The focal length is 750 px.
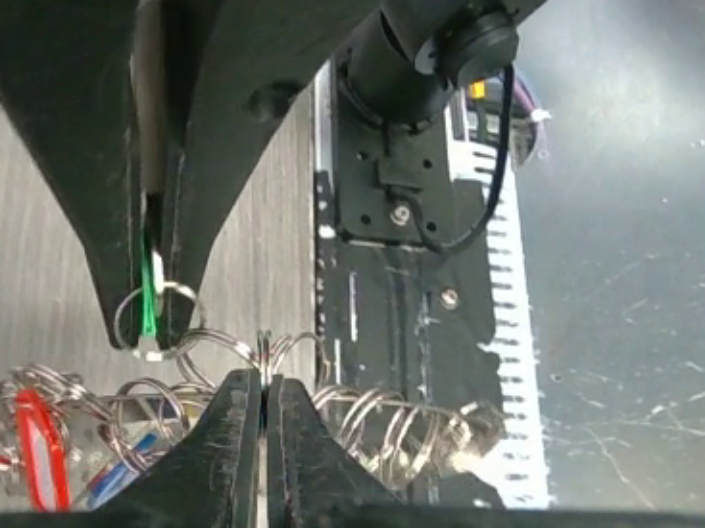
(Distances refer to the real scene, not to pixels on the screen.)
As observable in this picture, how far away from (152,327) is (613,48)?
1.608ft

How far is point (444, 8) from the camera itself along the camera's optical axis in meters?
0.34

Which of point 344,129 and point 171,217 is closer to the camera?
point 171,217

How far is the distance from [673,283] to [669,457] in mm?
112

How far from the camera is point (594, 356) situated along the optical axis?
0.46 meters

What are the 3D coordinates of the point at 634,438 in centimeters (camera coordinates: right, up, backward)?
(16.2, -10.1, -44.9)

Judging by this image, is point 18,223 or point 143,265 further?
point 18,223

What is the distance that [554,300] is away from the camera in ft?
1.52

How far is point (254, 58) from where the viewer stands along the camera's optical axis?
100mm

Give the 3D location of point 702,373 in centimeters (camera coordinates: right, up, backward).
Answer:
(21.3, -6.8, -48.3)

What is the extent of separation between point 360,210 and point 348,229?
14mm

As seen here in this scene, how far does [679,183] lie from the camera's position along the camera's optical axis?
0.53 m

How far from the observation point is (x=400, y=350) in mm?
418

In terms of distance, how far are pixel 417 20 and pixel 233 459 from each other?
0.974 feet

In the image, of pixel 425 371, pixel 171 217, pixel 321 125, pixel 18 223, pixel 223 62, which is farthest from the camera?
pixel 321 125

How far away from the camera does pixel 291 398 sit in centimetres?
12.3

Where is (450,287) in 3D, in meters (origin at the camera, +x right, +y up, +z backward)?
(0.055, -0.014, -0.441)

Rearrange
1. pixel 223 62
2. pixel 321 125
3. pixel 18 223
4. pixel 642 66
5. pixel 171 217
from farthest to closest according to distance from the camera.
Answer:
pixel 642 66, pixel 321 125, pixel 18 223, pixel 171 217, pixel 223 62

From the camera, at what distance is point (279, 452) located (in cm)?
9.8

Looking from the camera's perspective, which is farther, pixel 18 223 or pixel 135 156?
pixel 18 223

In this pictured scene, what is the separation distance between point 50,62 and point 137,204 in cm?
4.0

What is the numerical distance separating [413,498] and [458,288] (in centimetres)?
12.2

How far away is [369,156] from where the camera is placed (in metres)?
0.45
